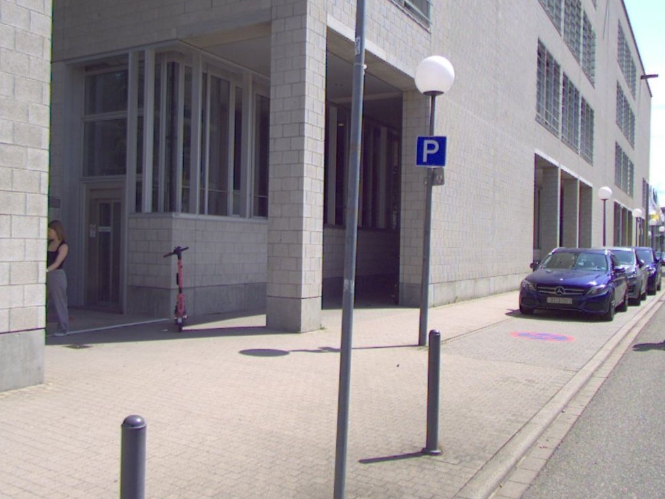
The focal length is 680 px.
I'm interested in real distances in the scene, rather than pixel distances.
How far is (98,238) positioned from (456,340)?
7384 mm

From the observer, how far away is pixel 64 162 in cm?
1285

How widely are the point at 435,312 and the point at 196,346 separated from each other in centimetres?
673

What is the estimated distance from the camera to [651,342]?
1113 centimetres

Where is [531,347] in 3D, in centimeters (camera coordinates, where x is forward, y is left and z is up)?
(988, -278, -133)

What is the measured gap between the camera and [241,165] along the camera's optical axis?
13.5 metres

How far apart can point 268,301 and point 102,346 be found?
2.92 m

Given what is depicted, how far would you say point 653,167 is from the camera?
81.0 meters

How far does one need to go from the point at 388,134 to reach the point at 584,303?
346 inches

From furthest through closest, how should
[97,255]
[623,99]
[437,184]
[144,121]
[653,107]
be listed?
[653,107]
[623,99]
[437,184]
[97,255]
[144,121]

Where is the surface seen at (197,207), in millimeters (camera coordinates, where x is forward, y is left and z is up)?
(13147, 2667, 803)

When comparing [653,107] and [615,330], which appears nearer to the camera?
[615,330]

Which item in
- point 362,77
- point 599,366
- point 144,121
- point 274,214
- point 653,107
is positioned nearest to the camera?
point 362,77

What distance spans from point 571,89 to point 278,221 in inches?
1078

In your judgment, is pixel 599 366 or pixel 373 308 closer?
pixel 599 366

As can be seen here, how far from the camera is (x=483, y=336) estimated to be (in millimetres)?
10789

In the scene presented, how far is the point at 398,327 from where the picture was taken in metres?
11.3

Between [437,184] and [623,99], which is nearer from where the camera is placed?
[437,184]

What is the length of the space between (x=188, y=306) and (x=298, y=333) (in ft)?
9.07

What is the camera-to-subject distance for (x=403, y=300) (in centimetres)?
1553

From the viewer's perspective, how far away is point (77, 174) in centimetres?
1318

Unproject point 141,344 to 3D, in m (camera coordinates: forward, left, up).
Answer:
(8.49, 2.46, -1.18)

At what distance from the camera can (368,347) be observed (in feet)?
29.6
